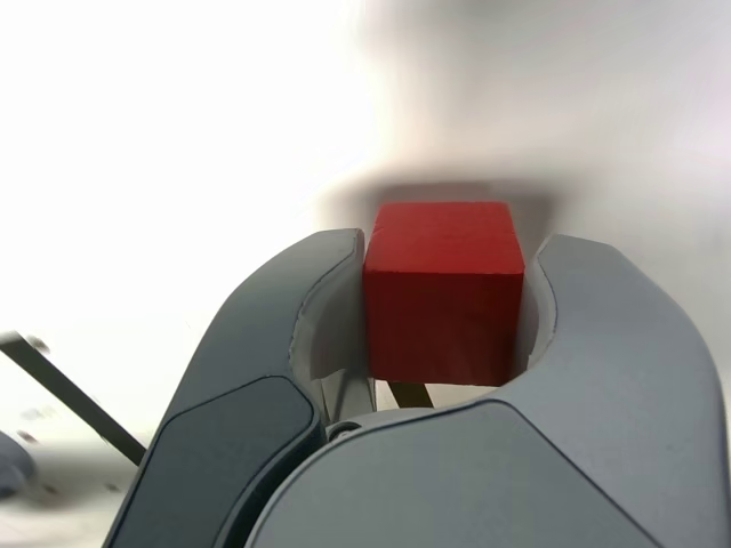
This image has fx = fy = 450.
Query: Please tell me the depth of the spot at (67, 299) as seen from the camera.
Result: Roughly 211 mm.
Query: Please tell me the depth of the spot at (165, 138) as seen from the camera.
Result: Roughly 159 mm.
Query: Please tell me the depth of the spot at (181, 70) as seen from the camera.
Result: Roughly 144 mm.
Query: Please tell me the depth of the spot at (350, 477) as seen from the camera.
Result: Roughly 56 mm.
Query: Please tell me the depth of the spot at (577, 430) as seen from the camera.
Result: Roughly 57 mm.
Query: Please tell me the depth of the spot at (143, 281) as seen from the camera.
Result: Roughly 201 mm.
